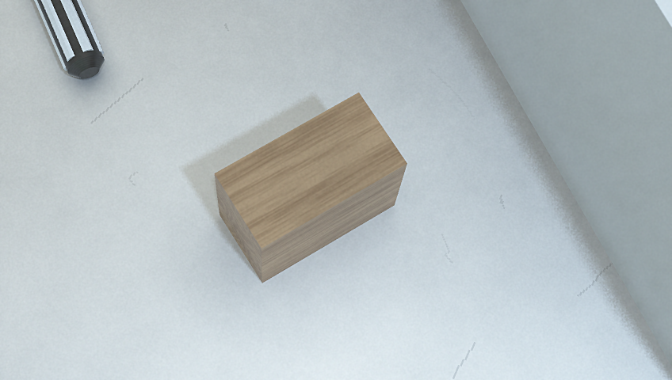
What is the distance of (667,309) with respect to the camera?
1.288ft

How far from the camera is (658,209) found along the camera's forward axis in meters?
0.367

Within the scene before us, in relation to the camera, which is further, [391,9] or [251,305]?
[391,9]

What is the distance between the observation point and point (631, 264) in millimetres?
404

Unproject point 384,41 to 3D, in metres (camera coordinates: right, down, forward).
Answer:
(0.017, -0.053, 0.442)

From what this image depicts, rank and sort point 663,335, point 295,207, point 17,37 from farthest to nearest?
point 17,37 > point 663,335 > point 295,207

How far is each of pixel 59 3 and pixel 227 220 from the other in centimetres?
9.7

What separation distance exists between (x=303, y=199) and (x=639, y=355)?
12.7 cm

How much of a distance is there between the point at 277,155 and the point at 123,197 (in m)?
0.067

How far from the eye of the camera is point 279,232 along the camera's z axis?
37.3 cm

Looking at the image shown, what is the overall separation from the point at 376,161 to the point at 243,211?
44 millimetres

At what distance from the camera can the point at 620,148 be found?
1.229ft

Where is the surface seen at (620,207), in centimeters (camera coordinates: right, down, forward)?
(9.1, 0.6, 39.3)

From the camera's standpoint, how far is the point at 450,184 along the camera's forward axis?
0.426 meters

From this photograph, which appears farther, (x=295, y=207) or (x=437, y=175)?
(x=437, y=175)

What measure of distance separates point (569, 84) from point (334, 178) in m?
0.081

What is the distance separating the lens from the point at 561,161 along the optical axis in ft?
1.389

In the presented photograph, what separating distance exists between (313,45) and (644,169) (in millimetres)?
132

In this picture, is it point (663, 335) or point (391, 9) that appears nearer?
point (663, 335)

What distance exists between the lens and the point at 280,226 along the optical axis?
0.374 meters

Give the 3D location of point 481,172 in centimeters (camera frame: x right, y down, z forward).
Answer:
(5.0, -0.6, 42.8)

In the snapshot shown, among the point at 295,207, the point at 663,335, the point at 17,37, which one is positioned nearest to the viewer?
the point at 295,207

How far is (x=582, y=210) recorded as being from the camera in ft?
1.394
